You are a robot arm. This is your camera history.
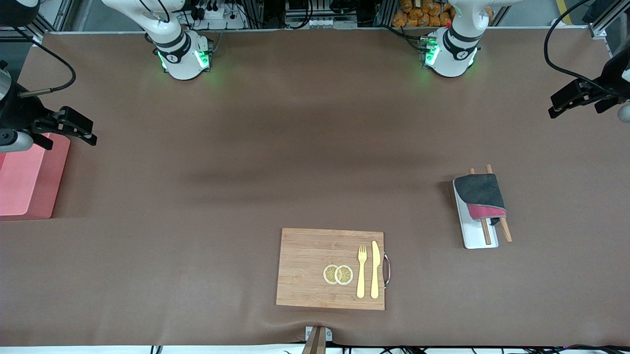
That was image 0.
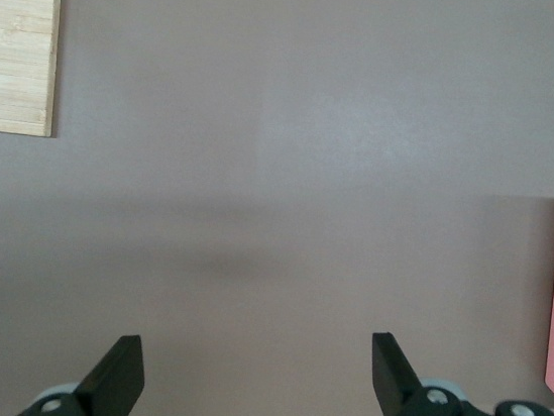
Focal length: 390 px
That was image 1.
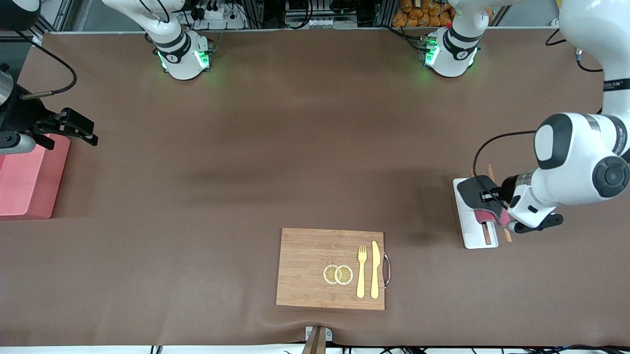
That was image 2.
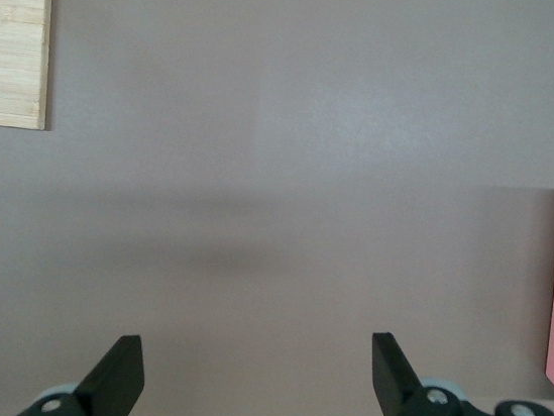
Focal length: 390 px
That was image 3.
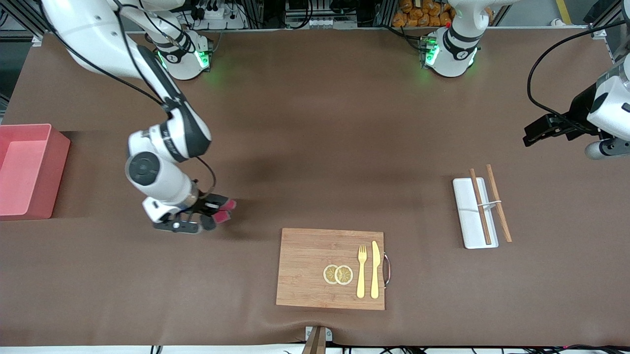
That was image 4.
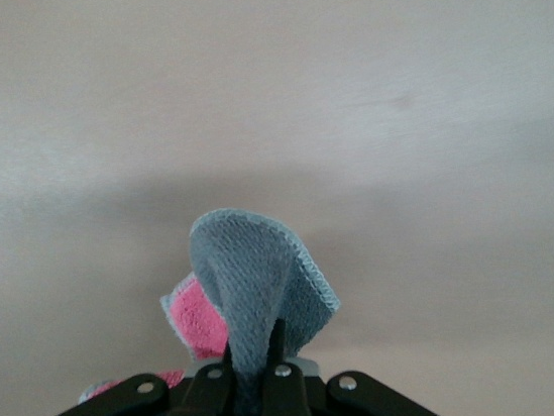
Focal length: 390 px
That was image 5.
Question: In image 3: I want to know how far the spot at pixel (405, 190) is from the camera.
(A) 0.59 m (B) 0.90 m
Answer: (A) 0.59 m

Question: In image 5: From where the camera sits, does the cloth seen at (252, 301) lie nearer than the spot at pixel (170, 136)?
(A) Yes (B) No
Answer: (A) Yes

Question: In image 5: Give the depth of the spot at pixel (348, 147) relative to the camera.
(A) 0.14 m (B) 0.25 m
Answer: (B) 0.25 m

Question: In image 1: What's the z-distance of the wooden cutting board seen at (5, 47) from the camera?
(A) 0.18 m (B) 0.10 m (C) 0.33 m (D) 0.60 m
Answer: (D) 0.60 m

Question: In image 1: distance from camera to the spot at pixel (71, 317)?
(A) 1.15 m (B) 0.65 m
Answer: (B) 0.65 m

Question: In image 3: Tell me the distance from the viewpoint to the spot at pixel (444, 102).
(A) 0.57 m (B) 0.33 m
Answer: (A) 0.57 m

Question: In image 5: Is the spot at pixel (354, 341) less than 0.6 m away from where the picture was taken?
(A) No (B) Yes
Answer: (B) Yes

